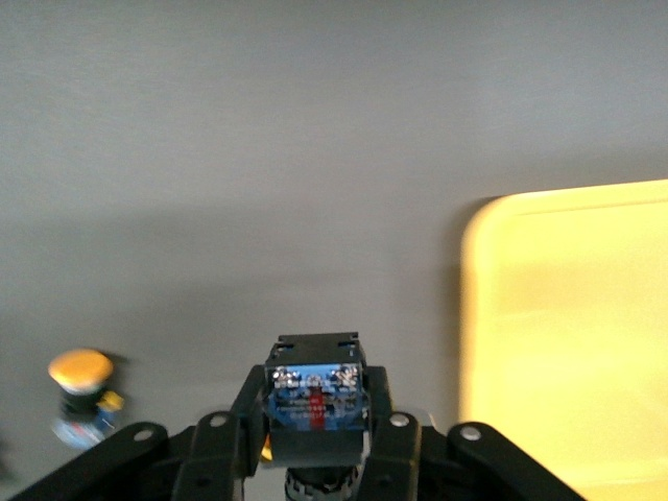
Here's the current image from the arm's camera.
**Which is further into the scene, the point at (284, 114) or the point at (16, 397)?**
Given the point at (284, 114) and the point at (16, 397), the farther one from the lens is the point at (16, 397).

**Camera distance of the point at (126, 79) (cm)?**
The distance from the camera to the point at (126, 79) is 28.1 cm.

**Which one is deeper in the image, the point at (492, 383) or the point at (246, 168)?**
In terms of distance to the camera, between the point at (246, 168) and the point at (492, 383) the larger belongs to the point at (492, 383).

**dist the point at (246, 168) to the point at (492, 383) (cm)?**
The 3D distance between the point at (246, 168) and the point at (492, 383) comes to 28.0 cm.

**What's the distance from my viewpoint to the point at (343, 97) (cm)?**
The camera is separated from the point at (343, 97) by 28.6 cm.

**Measure how far the point at (16, 397) and the point at (126, 79) are from each other. (in cm)**
The point at (126, 79) lies at a distance from the point at (16, 397) of about 30.3 cm.

